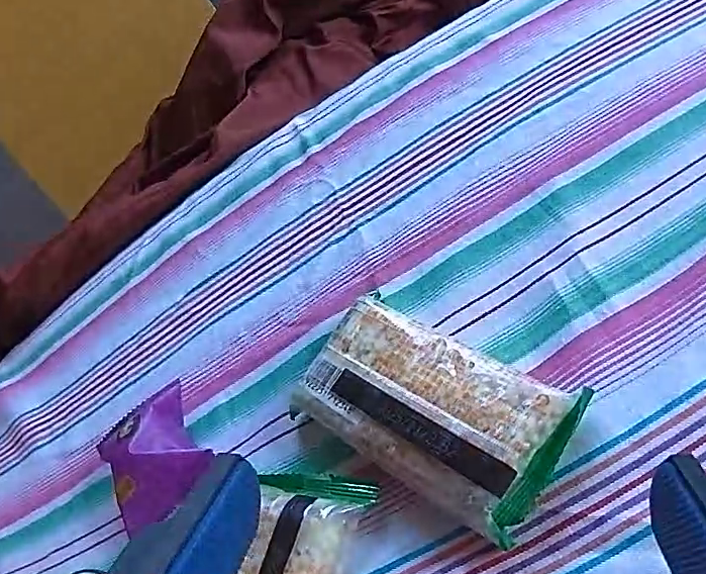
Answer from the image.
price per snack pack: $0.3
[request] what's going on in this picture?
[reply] a few packaged items, including clear packs with green ends and something purple, are lying on a striped cloth with the dark blue tips of a gripper at the bottom edge.
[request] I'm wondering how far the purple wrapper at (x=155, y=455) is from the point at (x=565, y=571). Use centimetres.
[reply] 16.3 cm.
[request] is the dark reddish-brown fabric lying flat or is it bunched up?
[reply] it's bunched up and wrinkled.
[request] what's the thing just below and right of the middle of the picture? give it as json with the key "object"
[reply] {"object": "clear plastic packet of a pale, grainy snack with green ends and a black label strip"}
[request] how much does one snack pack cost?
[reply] $0.3 per pack
